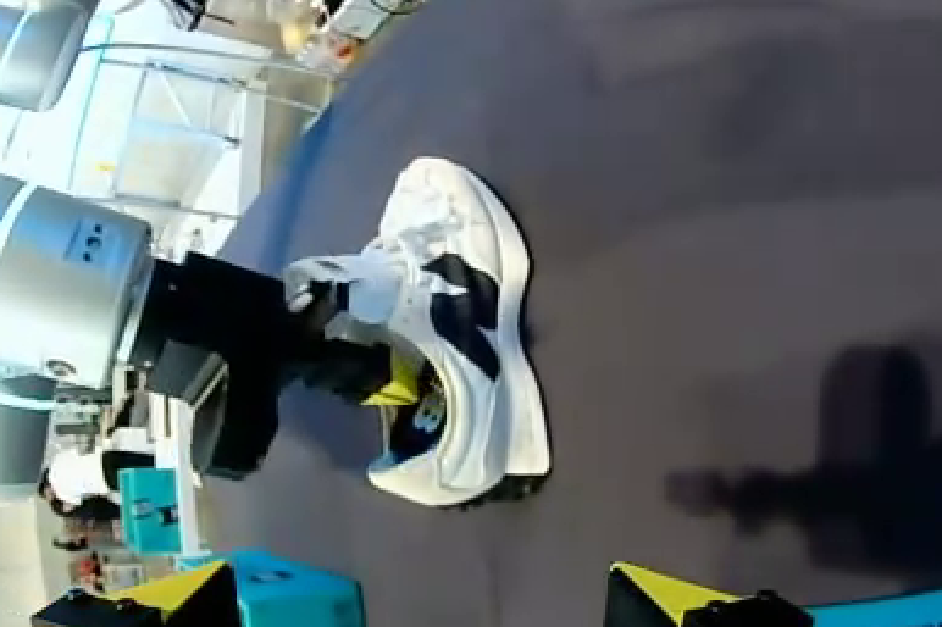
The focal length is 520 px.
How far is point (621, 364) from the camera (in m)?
0.323
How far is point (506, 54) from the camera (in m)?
0.404
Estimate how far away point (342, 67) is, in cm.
229.7
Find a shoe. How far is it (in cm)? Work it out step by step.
Pixel: (435, 286)
Edge pixels: (381, 217), (505, 487)
Apparent size = √((505 - 381)² + (487 - 217)²) = 297 px
True size ≈ 21.7 cm
Distance = focal length × true size / apparent size = 520 × 21.7 / 297 = 38.0 cm
